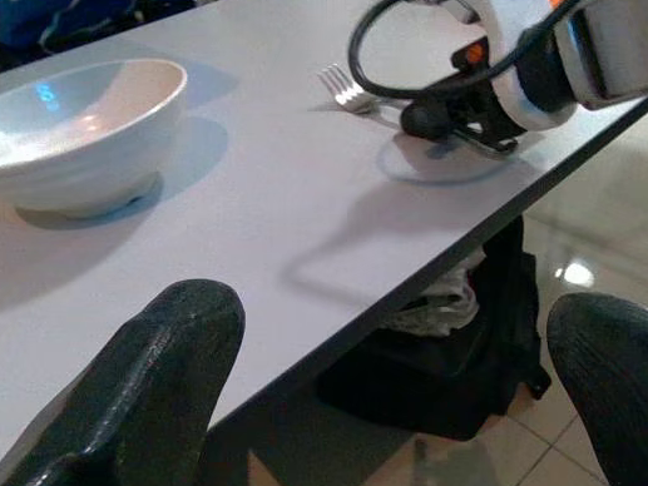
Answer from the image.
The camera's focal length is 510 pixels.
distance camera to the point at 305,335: 8.8 inches
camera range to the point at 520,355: 32.6 inches
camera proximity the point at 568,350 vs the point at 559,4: the point at 568,350
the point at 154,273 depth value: 10.7 inches
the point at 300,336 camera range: 8.8 inches
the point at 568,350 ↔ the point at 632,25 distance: 6.9 inches
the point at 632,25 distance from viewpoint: 8.0 inches
